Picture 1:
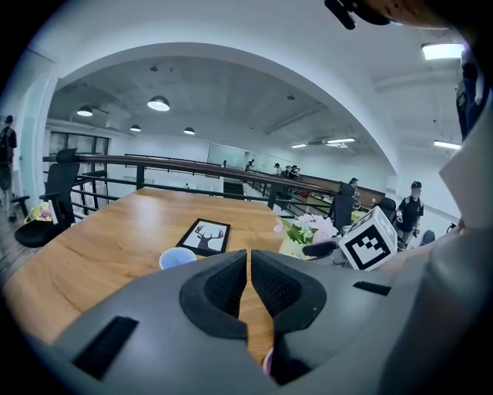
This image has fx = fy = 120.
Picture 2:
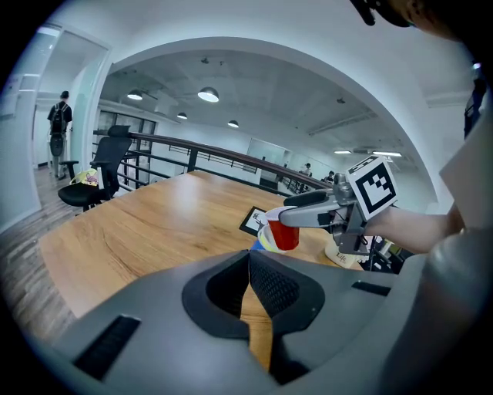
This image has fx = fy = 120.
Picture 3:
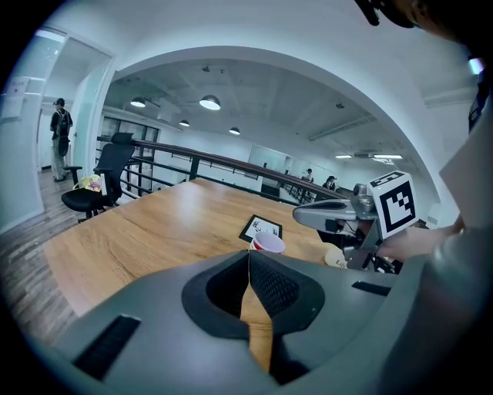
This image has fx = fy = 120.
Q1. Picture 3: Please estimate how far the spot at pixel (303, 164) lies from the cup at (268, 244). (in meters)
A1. roughly 6.30 m

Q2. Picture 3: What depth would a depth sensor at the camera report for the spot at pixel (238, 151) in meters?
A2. It's about 5.67 m away.

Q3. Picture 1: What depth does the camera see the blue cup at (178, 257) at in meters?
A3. Its depth is about 0.22 m.

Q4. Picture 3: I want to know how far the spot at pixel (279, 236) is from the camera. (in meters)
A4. Depth: 0.46 m.

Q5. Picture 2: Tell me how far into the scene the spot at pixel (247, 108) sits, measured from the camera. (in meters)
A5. It's about 4.63 m away.

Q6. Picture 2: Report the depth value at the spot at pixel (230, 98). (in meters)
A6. About 4.19 m from the camera.

